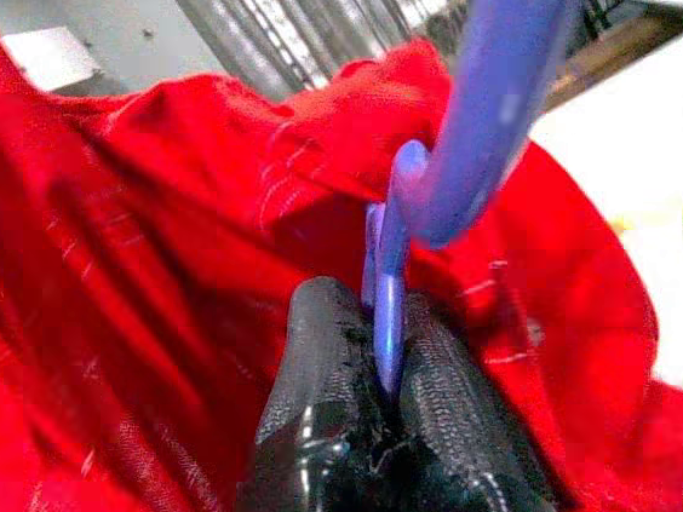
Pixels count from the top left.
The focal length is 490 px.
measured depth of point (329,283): 3 inches
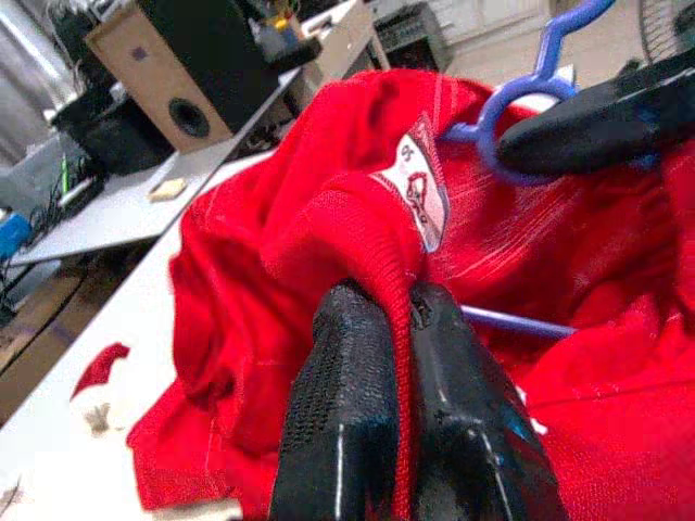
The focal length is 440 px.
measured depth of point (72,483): 14 inches
